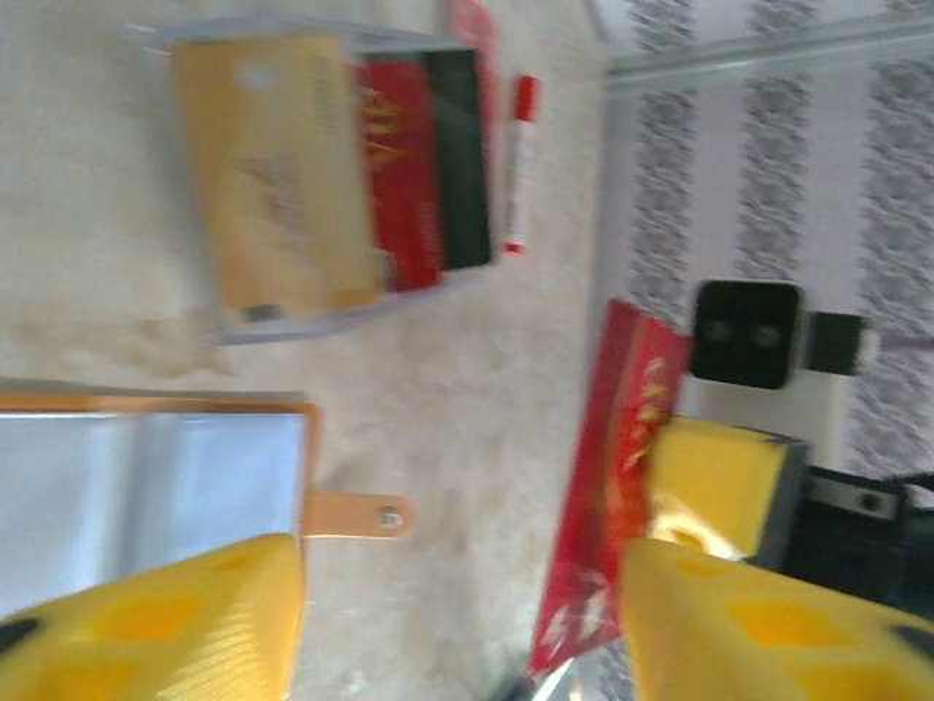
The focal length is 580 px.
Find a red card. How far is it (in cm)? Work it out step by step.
Pixel: (615, 466)
Edges: (571, 658), (651, 315)
Span in pixels = √((651 − 571)² + (658 − 315)²) = 352 px
Real span ≈ 8.4 cm
Depth = focal length × real span / span in pixels = 580 × 8.4 / 352 = 13.8 cm
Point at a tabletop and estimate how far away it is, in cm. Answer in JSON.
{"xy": [438, 380], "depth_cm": 37.8}
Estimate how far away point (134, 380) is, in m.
0.186
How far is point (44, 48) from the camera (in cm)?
15.6
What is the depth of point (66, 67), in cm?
16.1
